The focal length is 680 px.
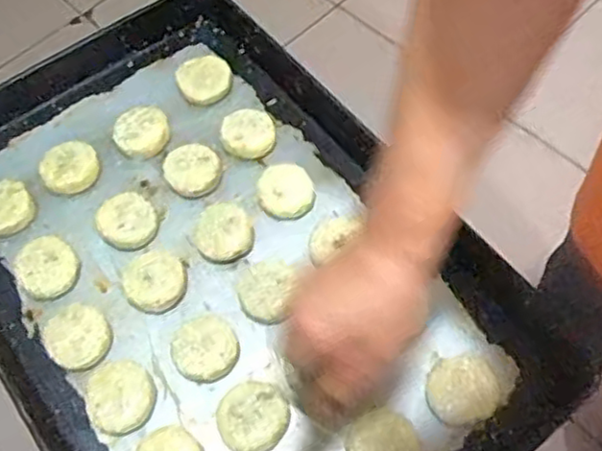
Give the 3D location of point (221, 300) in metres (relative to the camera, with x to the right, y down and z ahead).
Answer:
(-0.075, 0.070, 0.640)

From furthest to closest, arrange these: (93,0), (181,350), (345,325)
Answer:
(93,0), (181,350), (345,325)

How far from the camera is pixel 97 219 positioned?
65.6cm

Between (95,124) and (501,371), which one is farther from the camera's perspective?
(95,124)

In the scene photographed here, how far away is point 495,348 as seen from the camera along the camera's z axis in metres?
0.61

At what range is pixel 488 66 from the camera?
0.40 metres

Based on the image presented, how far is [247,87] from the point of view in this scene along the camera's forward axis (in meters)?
0.77

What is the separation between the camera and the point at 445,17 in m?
0.39

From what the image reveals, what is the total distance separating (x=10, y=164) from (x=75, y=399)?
275mm

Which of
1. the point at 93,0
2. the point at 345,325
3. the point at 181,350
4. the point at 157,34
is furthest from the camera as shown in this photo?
the point at 93,0

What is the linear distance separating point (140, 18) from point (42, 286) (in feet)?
1.09

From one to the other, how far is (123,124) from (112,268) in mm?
158

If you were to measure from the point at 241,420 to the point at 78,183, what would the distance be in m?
0.30

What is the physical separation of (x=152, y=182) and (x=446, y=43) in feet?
1.29

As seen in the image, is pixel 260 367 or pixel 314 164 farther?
pixel 314 164

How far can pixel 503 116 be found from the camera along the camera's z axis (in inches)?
15.99

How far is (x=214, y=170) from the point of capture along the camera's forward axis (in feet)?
2.25

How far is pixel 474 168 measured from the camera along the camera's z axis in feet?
1.36

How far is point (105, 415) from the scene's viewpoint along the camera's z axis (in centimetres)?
56.9

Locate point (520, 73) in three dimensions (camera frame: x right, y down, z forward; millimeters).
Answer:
(127, -88, 398)

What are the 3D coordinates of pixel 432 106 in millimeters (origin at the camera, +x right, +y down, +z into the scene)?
(78, -71, 406)

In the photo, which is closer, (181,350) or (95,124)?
(181,350)

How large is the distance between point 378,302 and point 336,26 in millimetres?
1109
